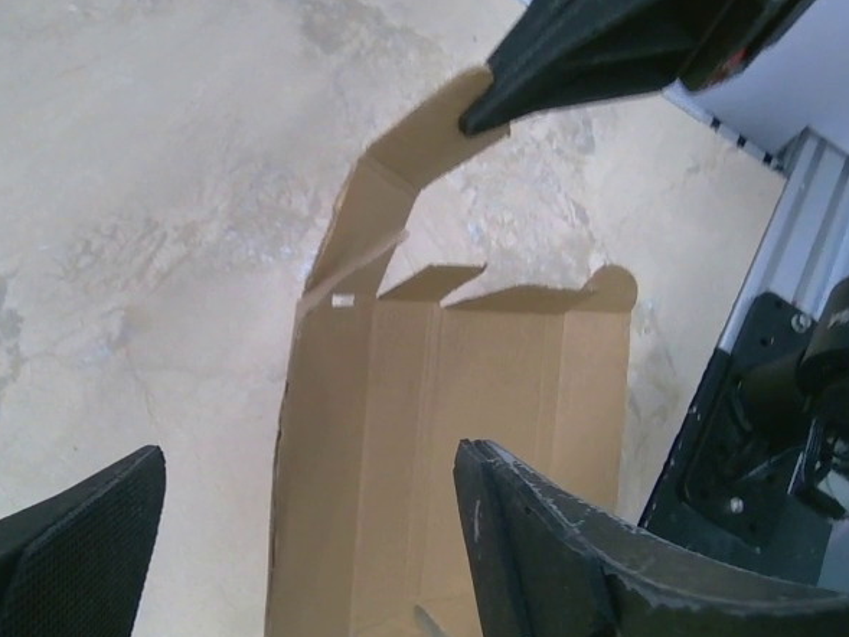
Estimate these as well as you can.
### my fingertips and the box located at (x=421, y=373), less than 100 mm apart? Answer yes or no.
no

